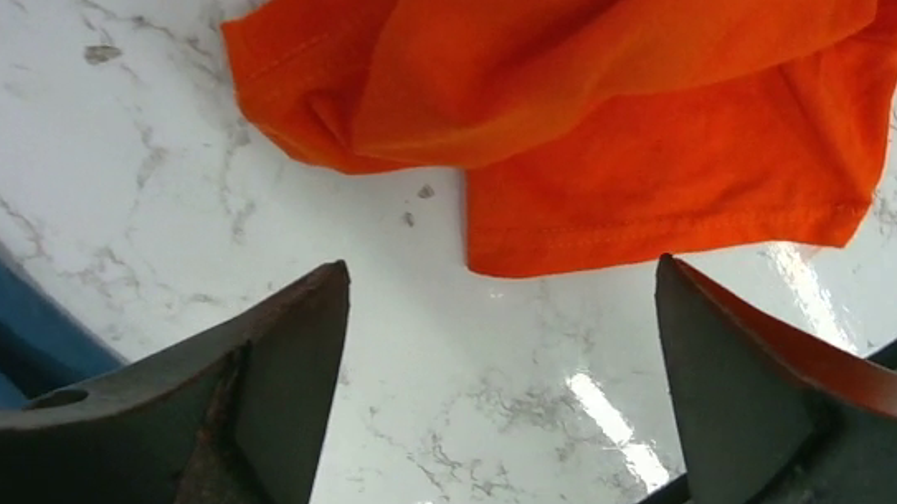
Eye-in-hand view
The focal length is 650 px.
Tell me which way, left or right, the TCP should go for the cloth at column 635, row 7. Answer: Right
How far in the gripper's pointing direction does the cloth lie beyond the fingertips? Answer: 0.053 m
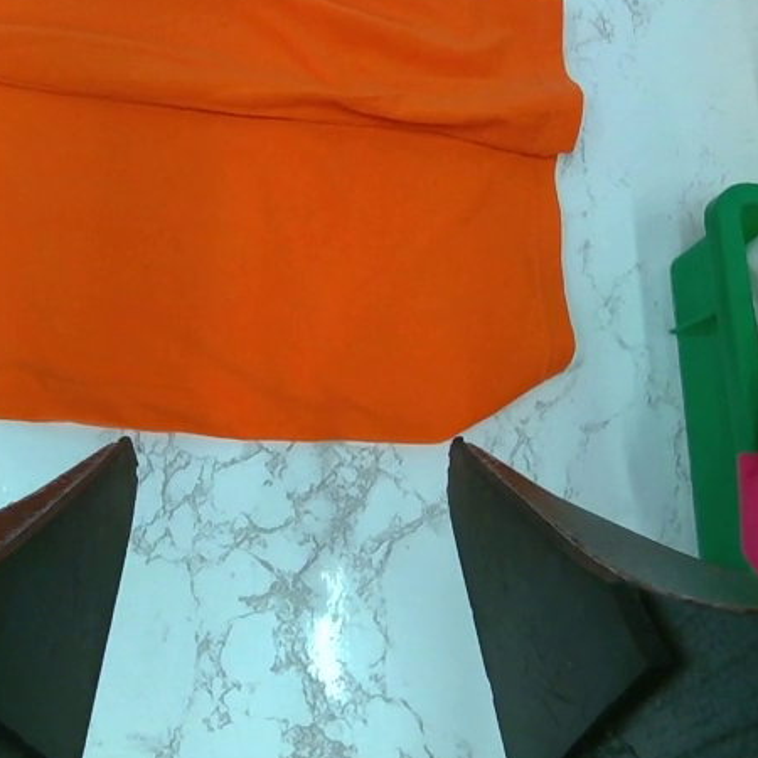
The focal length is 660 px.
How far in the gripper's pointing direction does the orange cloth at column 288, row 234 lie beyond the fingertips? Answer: 0.204 m
